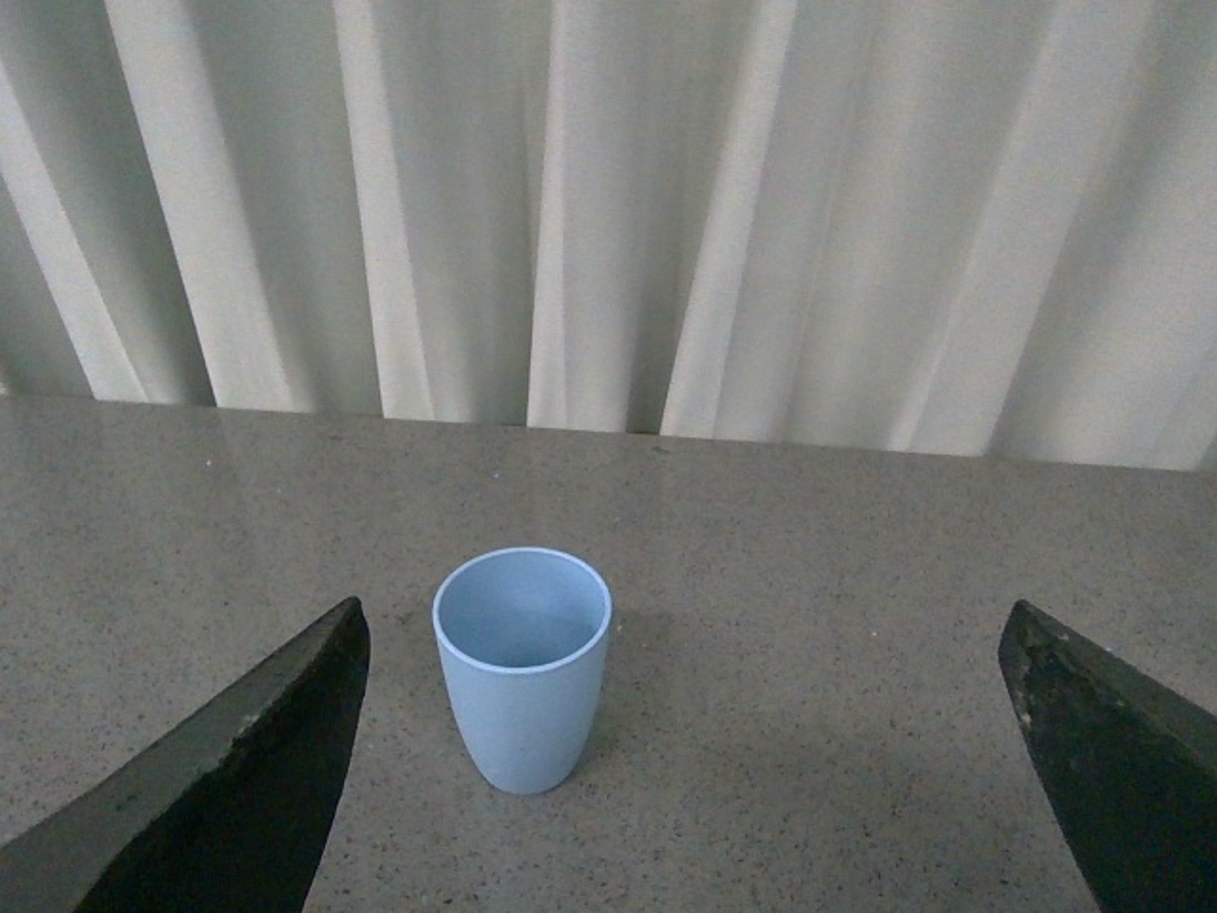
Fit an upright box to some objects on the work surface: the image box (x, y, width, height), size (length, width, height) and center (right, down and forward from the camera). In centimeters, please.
light blue cup: [434, 548, 178, 245]; [8.0, 7.6, 10.6]; [-4.0, 11.0, 36.1] cm

